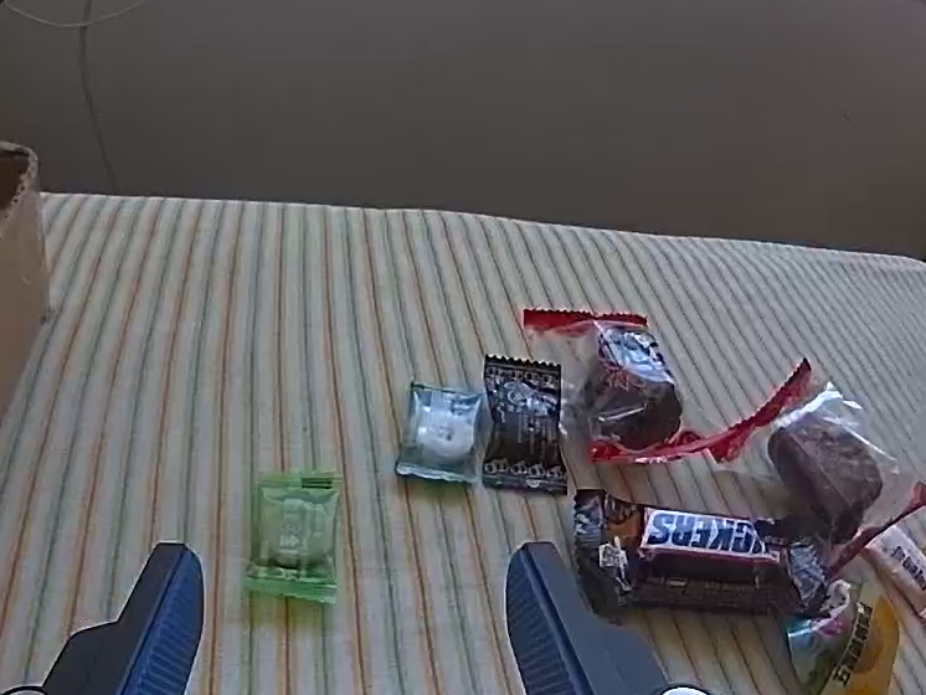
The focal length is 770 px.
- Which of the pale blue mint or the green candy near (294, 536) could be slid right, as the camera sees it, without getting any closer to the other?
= the pale blue mint
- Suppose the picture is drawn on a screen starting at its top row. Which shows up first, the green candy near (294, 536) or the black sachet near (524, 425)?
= the black sachet
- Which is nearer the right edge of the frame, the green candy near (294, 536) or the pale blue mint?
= the pale blue mint
